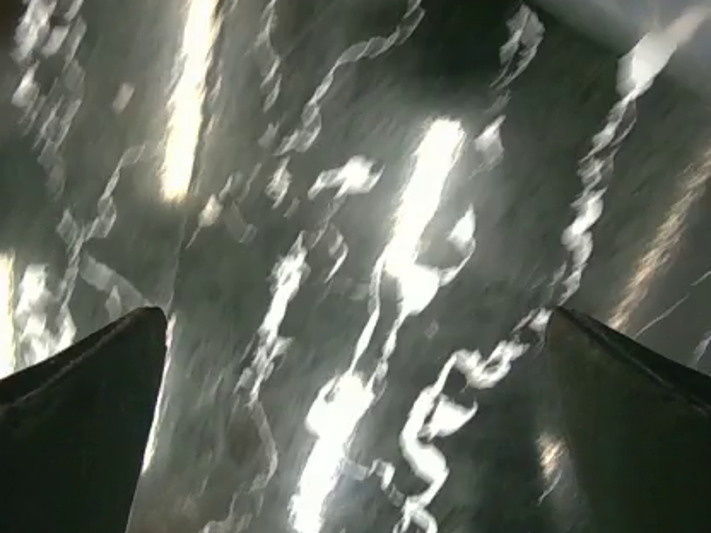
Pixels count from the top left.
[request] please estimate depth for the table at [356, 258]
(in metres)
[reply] About 0.241 metres.
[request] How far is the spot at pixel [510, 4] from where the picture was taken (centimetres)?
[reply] Maybe 18.8 centimetres.
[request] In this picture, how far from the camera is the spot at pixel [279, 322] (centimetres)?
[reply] The camera is 26.3 centimetres from the spot at pixel [279, 322].
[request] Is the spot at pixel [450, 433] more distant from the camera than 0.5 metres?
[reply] no
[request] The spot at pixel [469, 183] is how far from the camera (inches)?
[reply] Close to 8.6 inches.
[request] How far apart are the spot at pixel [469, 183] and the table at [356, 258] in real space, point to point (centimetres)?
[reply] About 5.0 centimetres, straight-line.
